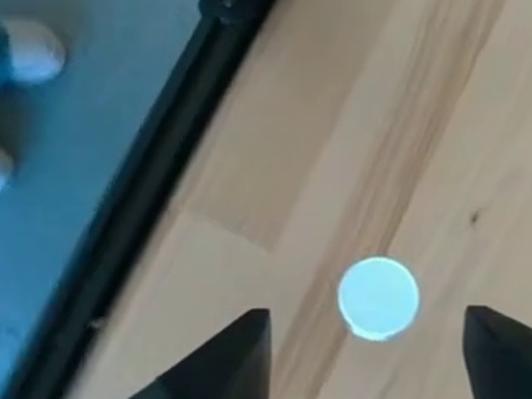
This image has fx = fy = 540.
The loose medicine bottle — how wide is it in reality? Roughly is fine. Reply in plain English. The span of the loose medicine bottle from edge to edge is 27 millimetres.
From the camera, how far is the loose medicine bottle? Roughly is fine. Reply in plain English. The loose medicine bottle appears at a camera distance of 175 millimetres.
